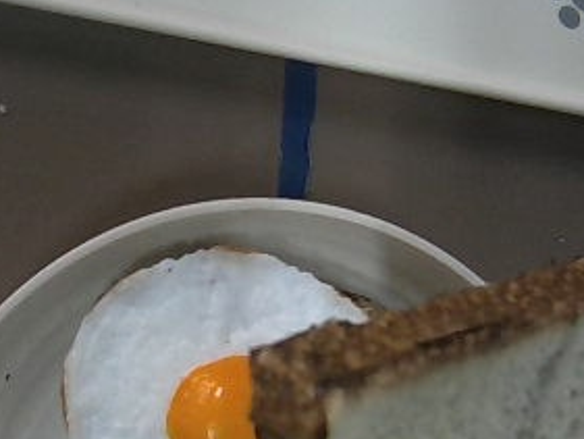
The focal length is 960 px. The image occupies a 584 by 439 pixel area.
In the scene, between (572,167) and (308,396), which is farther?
(572,167)

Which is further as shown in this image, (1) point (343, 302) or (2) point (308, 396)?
(1) point (343, 302)

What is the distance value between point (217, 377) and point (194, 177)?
0.064m

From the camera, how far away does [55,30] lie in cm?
28.1

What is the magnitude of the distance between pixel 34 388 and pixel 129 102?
3.41 inches

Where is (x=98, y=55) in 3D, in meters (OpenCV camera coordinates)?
(-0.056, -0.047, 0.283)

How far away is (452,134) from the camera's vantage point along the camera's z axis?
30.2 centimetres

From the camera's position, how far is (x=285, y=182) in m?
0.291

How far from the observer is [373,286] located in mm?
285

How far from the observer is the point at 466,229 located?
0.302 m

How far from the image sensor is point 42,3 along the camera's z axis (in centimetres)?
27.4

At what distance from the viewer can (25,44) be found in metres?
0.278

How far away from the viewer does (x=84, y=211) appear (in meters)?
0.279

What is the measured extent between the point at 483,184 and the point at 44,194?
13.4 cm

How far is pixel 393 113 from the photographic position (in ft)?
0.981

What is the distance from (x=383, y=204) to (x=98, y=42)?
0.319 ft

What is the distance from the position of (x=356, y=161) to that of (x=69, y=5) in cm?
9.5

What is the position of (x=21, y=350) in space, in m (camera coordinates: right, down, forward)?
(-0.073, 0.035, 0.256)

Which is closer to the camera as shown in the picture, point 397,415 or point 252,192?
point 397,415

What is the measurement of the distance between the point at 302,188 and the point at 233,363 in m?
0.063

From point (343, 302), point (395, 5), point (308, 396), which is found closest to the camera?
point (308, 396)

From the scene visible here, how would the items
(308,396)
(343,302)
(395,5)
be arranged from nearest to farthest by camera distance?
1. (308,396)
2. (343,302)
3. (395,5)

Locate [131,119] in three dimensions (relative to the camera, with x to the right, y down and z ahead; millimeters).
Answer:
(-47, -29, 283)
